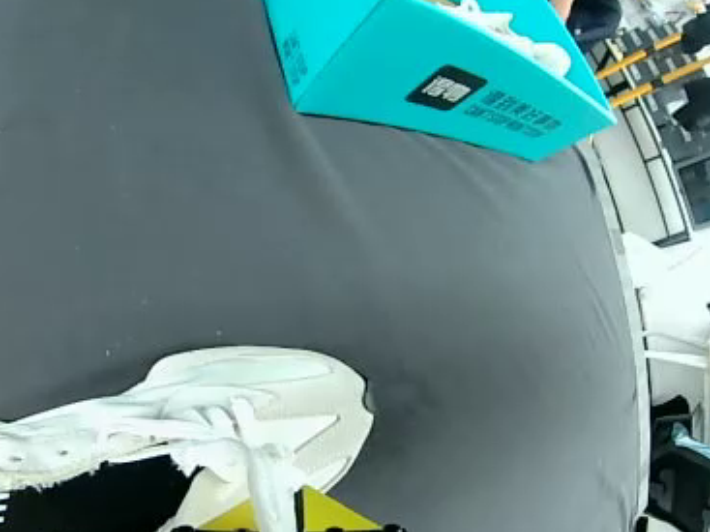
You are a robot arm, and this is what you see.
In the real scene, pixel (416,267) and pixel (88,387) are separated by 10.1 in, point to point.
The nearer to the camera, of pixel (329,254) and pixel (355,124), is pixel (329,254).
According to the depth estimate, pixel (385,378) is 11.3 in from the camera.
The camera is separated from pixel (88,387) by 7.1 in.
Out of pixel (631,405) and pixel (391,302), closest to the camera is pixel (391,302).
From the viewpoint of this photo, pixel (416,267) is 13.1 in away.
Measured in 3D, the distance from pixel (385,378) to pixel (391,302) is 2.2 in.
